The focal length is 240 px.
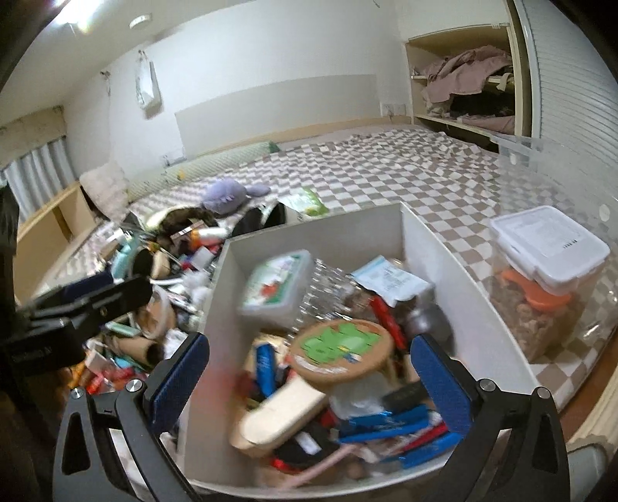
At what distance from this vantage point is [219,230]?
0.497 metres

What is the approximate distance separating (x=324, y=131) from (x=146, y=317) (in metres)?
1.261

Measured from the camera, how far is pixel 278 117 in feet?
3.631

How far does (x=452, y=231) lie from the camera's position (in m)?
0.424

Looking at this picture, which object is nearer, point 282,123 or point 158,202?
point 158,202

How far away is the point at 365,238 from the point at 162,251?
1.399 ft

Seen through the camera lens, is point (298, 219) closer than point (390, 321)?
No

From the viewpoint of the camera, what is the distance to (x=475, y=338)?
0.596 ft

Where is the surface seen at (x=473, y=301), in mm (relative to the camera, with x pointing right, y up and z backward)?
(147, -32, -179)

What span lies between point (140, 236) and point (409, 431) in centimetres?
61.1

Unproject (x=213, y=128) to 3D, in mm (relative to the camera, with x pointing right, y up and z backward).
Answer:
(-534, 749, -1066)

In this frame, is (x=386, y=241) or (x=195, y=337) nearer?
(x=195, y=337)

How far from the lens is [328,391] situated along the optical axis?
0.568 feet

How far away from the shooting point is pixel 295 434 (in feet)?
0.532

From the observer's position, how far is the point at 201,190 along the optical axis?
92.8 centimetres

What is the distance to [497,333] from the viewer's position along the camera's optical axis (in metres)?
0.144

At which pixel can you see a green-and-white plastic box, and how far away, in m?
(276, 288), 0.280 m

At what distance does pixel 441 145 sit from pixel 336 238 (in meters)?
0.876

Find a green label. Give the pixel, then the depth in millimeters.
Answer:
[340, 347], 203 millimeters
